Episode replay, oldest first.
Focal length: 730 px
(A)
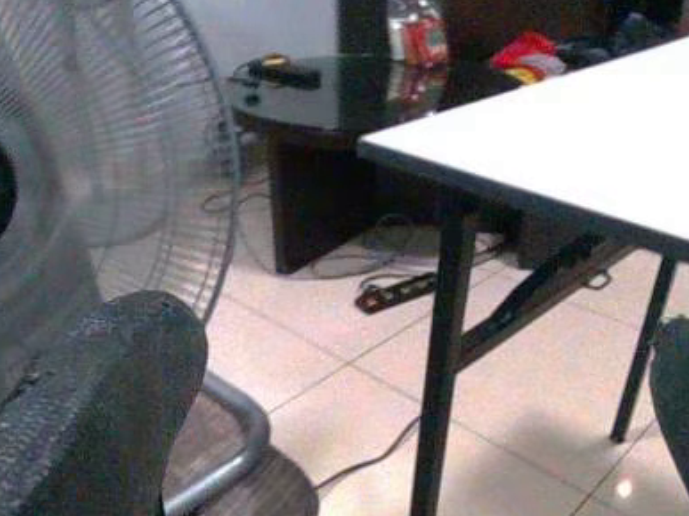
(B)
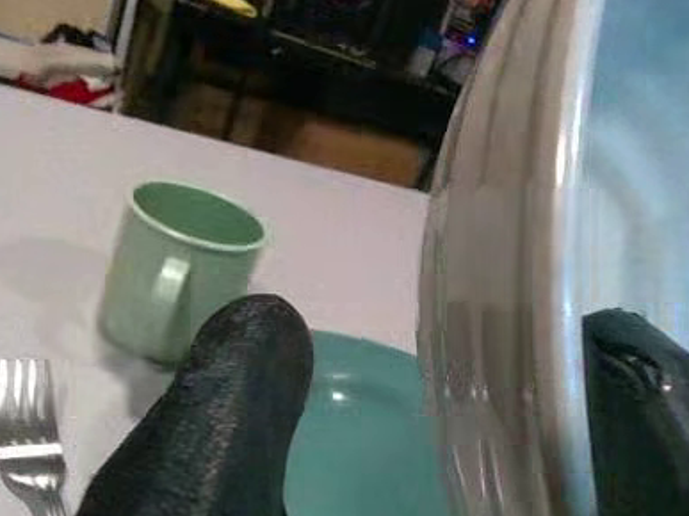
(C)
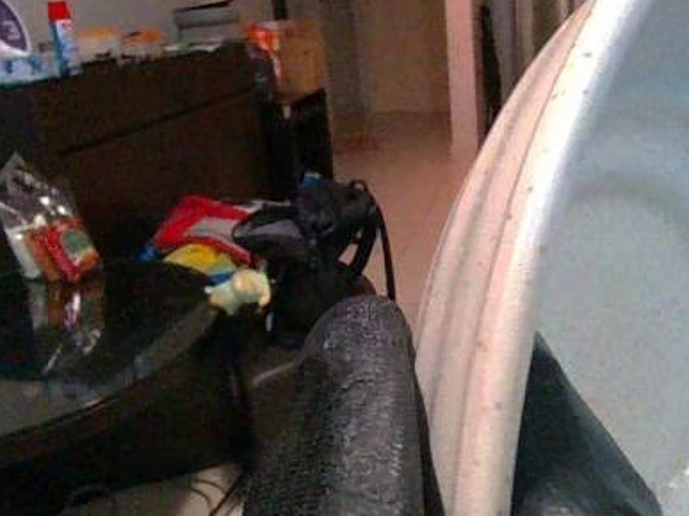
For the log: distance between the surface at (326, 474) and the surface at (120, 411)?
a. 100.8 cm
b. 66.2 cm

a

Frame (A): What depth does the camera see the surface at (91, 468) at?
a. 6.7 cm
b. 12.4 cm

a

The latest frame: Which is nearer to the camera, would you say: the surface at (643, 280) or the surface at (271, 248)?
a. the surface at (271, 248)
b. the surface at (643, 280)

b

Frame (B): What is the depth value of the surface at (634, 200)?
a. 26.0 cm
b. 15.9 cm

b

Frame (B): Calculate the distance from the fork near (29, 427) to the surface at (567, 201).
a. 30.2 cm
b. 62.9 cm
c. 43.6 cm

a

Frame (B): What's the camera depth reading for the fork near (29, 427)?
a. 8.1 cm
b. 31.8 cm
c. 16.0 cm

b

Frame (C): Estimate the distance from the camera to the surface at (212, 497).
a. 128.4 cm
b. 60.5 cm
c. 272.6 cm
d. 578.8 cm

a

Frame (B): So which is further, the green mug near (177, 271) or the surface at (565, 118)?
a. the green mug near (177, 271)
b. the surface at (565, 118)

a

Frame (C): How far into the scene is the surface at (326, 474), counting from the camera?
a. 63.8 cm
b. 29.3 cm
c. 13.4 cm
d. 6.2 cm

d

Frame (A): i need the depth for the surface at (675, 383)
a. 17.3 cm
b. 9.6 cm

b

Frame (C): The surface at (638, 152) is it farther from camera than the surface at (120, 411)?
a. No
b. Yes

a

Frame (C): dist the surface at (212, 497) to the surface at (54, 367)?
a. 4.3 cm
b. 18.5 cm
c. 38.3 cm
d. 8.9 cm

c

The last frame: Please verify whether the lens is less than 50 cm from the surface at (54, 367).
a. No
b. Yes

a

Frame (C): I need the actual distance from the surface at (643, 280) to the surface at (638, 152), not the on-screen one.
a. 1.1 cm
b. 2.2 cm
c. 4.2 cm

b

